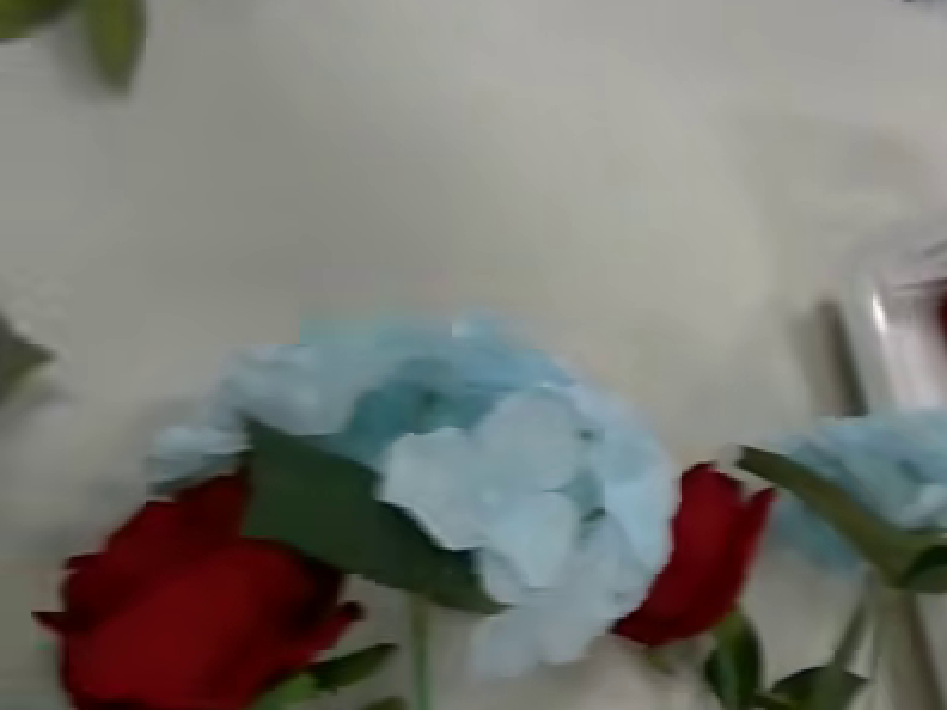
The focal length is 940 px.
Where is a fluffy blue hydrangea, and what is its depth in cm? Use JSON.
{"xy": [560, 505], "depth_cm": 28.1}
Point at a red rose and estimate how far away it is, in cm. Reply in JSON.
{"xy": [178, 610], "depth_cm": 23.9}
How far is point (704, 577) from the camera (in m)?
0.391
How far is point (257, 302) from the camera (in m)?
0.339
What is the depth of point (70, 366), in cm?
29.5
